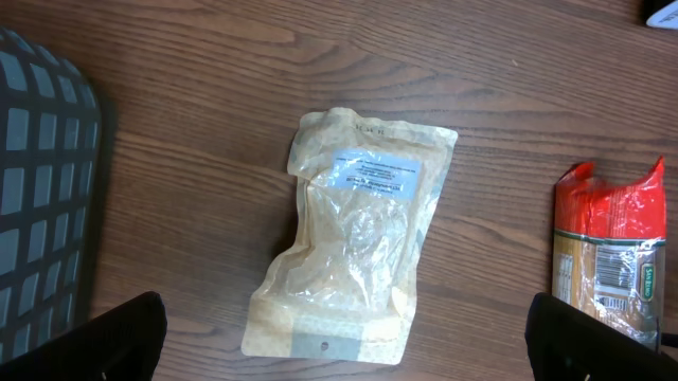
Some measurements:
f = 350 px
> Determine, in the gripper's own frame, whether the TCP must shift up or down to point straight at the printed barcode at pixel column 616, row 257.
Down
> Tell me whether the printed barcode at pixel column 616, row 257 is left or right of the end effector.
Right
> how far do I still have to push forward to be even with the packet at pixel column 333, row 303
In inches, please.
6.0 inches
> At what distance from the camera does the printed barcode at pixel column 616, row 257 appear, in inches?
11.5 inches
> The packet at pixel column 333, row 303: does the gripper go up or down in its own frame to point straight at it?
Down
